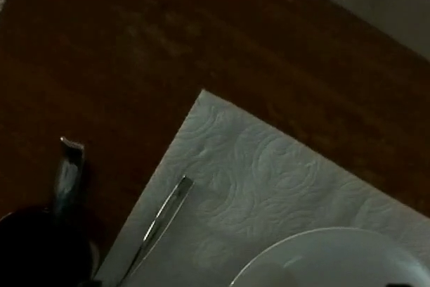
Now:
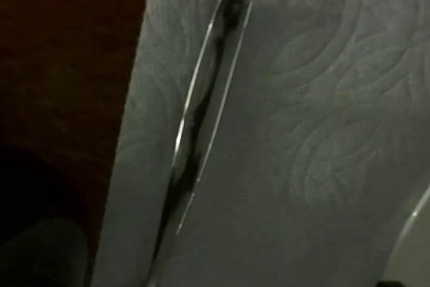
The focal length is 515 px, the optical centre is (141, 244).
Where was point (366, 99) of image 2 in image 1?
[229, 231]
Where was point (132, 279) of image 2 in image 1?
[113, 280]
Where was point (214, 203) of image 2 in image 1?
[159, 256]
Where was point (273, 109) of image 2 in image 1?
[193, 224]
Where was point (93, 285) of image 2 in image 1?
[96, 277]
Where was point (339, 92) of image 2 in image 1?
[220, 225]
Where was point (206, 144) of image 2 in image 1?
[162, 232]
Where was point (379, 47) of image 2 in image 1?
[237, 213]
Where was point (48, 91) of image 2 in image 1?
[106, 190]
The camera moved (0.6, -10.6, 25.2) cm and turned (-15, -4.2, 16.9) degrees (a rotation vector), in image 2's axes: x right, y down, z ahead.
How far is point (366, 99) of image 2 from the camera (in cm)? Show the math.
Same point in image 1: (229, 231)
Lens distortion: small
Without the rotation = (229, 231) rotated by (15, 4.2, -16.9) degrees = (245, 60)
Shift in x = 245 - 366 = -121 px
Pixels from centre = 245 - 141 = 104 px
Depth = (focal length · move right - pixels from centre · move ahead) / shift = (515 · 0.6 - 104 · 25.2) / (-121) = (309 - 2620.8) / (-121) = -2311.8 / (-121) = 19.1 cm
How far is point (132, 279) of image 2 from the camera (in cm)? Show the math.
Same point in image 1: (113, 280)
Lens distortion: small
Without the rotation = (113, 280) rotated by (15, 4.2, -16.9) degrees = (142, 147)
Shift in y = 147 - 279 = -132 px
Pixels from centre = 147 - 244 = -97 px
Depth = (focal length · move down - pixels from centre · move ahead) / shift = (515 · (-10.6) - (-97) · 25.2) / (-132) = (-5459 - (-2444.4)) / (-132) = -3014.6 / (-132) = 22.8 cm
